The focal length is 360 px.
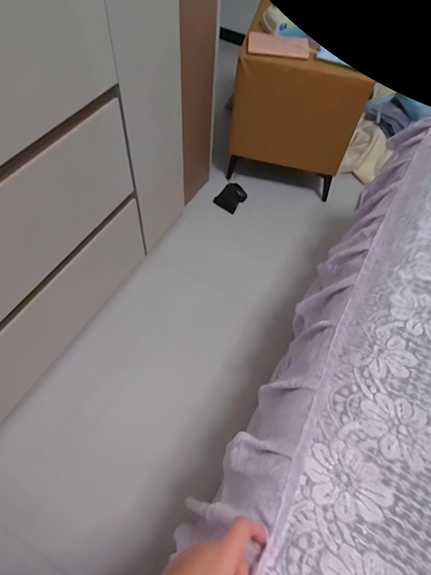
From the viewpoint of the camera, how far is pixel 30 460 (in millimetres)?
865

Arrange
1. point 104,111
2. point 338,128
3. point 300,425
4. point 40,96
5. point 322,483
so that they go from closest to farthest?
point 322,483 < point 300,425 < point 40,96 < point 104,111 < point 338,128

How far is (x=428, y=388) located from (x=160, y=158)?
0.891 metres

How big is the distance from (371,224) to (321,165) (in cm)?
64.8

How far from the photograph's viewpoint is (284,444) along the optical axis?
0.451 meters

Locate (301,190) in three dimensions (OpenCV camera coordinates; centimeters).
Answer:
(32.9, -37.1, 139.2)

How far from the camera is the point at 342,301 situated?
0.587m

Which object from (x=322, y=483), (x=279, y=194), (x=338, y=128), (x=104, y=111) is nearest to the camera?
(x=322, y=483)

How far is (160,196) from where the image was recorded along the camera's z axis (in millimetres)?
1143

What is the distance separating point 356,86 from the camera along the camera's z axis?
106.5 centimetres

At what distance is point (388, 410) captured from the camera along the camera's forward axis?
17.92 inches

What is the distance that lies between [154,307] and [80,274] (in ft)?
1.601

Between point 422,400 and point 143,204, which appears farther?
point 143,204

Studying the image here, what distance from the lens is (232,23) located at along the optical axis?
5.732ft

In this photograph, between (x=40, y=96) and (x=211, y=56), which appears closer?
(x=40, y=96)

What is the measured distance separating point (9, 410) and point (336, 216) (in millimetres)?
1184

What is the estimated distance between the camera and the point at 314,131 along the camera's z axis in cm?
118.8

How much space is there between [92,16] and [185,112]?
448 millimetres

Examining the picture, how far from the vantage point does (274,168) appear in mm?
1360

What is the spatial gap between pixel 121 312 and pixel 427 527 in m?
1.104

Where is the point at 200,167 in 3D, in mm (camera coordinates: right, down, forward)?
(-52, -429, 1302)

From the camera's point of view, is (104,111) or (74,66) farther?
(104,111)

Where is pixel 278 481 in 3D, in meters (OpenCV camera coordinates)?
(0.072, 0.220, 0.414)
